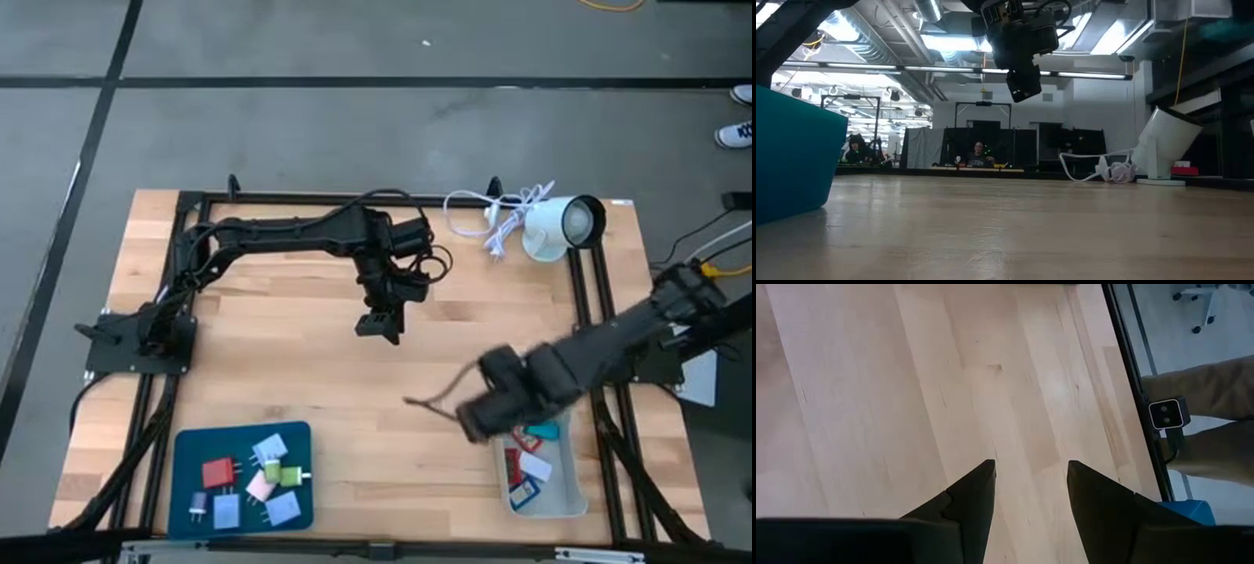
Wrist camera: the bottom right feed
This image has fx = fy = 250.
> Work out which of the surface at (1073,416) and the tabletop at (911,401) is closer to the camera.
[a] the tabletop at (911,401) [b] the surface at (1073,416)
[a] the tabletop at (911,401)
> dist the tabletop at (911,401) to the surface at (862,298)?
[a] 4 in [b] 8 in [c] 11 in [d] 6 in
[a] 4 in
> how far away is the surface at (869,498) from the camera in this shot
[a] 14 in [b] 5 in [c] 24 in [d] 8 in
[d] 8 in
